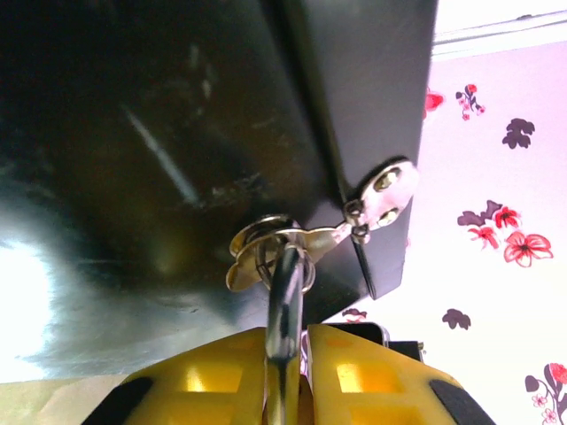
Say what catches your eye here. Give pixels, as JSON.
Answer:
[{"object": "metal hasp ring", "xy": [267, 252]}, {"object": "dark painted box", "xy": [178, 133]}]

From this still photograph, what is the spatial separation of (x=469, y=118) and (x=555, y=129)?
0.135m

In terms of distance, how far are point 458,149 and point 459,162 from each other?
25mm

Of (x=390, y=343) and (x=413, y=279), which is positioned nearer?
(x=390, y=343)

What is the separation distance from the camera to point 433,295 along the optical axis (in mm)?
583

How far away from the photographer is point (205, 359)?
7.1 centimetres

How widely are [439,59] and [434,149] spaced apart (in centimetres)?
18.1

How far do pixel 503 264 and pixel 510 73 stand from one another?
1.125ft

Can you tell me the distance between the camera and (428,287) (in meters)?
0.588

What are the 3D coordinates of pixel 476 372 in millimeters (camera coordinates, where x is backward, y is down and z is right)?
(-544, 253, 304)

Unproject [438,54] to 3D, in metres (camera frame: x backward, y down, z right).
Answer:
(-0.654, -0.299, 0.294)

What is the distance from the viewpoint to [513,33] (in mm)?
612

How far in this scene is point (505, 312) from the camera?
55.1cm

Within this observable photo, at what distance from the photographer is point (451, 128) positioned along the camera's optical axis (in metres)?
0.631

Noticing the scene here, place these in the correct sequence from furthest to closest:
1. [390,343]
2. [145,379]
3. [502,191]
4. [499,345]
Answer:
[502,191] → [499,345] → [390,343] → [145,379]

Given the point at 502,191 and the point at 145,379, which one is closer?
the point at 145,379

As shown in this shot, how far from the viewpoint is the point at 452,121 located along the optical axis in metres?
0.633

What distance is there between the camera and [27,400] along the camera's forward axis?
149mm
